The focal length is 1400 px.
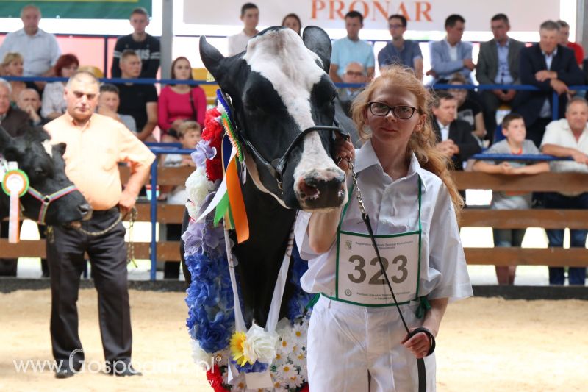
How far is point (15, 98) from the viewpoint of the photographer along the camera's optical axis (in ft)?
48.6

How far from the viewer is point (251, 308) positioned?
5.63 metres

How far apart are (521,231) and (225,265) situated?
9.20 m

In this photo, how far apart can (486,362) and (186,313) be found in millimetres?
3502

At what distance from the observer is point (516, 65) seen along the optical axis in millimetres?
15291

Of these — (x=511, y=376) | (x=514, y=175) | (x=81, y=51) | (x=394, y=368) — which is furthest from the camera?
(x=81, y=51)

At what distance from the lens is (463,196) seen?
13877mm

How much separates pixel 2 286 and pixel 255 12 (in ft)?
13.1

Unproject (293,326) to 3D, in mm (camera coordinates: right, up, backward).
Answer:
(-1, -514, -5500)

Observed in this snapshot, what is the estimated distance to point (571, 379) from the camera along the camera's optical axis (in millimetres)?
9335

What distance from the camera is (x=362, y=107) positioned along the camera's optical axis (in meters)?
4.35

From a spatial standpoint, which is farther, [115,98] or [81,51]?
[81,51]

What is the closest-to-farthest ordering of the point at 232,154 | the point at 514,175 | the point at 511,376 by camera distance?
the point at 232,154, the point at 511,376, the point at 514,175

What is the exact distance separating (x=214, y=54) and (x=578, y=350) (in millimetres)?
6219

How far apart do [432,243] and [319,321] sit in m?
0.42

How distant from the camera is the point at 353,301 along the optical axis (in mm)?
4164

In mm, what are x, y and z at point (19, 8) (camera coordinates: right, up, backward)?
(-3117, 2128, -15892)

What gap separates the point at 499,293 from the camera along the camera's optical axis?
1399cm

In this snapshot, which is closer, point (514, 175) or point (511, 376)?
point (511, 376)

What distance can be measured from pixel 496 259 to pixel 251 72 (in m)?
9.39

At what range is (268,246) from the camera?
548cm

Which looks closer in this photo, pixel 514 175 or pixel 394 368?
pixel 394 368

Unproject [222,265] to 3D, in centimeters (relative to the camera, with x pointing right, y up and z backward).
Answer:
(-29, -28, -562)
